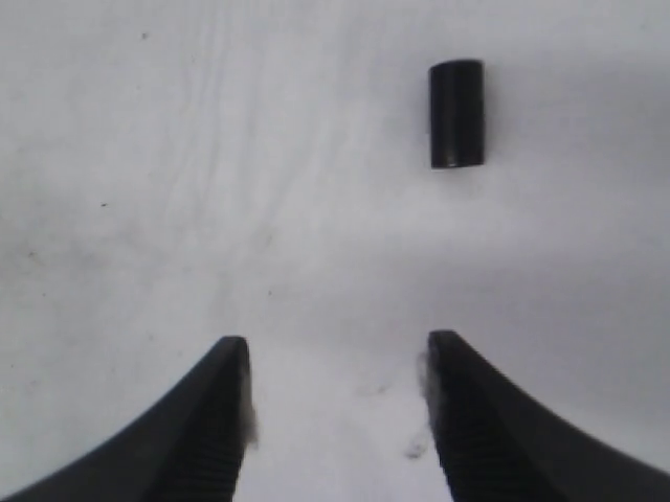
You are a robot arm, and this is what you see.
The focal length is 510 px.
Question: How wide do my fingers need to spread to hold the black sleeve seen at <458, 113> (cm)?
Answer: 1.8 centimeters

